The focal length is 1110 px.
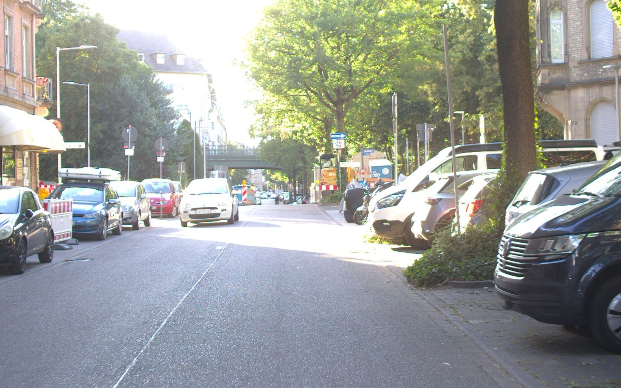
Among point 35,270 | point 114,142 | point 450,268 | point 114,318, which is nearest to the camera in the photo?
point 114,318

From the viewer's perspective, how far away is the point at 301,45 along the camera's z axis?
176ft

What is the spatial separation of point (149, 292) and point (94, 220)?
43.5ft

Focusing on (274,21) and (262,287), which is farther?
(274,21)

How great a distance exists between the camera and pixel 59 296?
1499cm

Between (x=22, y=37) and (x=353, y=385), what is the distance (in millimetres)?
34006

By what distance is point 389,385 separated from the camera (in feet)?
27.4

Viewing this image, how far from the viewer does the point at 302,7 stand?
54.8m

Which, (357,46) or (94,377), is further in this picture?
(357,46)

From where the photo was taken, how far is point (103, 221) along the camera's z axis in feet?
91.1

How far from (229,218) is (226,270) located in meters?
17.0

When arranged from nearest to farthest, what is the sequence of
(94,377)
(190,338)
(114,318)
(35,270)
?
(94,377) → (190,338) → (114,318) → (35,270)

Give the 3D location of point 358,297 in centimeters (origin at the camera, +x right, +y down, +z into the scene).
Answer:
(62, 134, 1394)

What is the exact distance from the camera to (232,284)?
51.8 feet

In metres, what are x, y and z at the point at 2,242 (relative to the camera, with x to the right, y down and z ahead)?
(-4.97, 0.85, 17.99)

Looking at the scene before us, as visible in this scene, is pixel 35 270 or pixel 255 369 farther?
pixel 35 270

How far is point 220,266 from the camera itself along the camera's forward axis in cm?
1880

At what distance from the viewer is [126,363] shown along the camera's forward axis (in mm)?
9117

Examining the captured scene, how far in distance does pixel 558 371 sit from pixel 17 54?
33903 millimetres

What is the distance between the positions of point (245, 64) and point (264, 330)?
145 feet

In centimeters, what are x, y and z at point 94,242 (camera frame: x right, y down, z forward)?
(-528, 128, 2730)

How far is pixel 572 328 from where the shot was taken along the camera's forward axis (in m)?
9.11

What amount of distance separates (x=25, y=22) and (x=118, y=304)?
28.8m
